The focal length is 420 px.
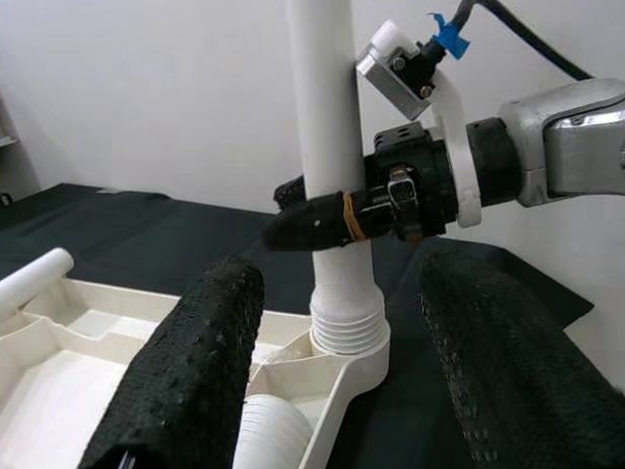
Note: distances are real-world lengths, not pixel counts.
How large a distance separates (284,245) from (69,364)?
0.771ft

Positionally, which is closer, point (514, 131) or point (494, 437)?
point (494, 437)

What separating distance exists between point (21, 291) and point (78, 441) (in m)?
0.167

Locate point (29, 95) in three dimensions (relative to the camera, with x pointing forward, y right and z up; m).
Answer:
(0.772, -0.525, 0.256)

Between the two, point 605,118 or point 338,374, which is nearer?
point 605,118

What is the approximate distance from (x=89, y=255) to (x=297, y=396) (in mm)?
381

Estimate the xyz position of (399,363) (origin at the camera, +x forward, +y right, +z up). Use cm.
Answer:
(32.4, 6.7, -10.0)

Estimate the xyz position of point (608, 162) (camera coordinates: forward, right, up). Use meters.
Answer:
(0.197, 0.140, 0.034)

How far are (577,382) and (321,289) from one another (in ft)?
0.768

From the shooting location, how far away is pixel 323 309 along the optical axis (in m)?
0.291

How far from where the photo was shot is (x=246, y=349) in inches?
3.31

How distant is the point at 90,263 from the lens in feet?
1.704

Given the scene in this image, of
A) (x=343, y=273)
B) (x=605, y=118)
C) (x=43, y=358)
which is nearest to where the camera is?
(x=605, y=118)

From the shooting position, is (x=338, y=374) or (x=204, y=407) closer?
(x=204, y=407)

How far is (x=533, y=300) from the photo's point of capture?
74 mm

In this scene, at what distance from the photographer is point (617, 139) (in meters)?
0.192

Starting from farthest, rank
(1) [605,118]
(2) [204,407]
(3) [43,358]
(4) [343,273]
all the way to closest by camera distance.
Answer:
(3) [43,358], (4) [343,273], (1) [605,118], (2) [204,407]

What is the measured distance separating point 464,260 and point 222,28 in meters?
0.519

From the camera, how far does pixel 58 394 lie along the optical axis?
1.055 feet

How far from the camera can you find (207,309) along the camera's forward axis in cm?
7.3

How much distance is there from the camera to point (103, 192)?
29.42 inches

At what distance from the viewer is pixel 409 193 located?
0.219m

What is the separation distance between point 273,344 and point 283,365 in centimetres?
4.8
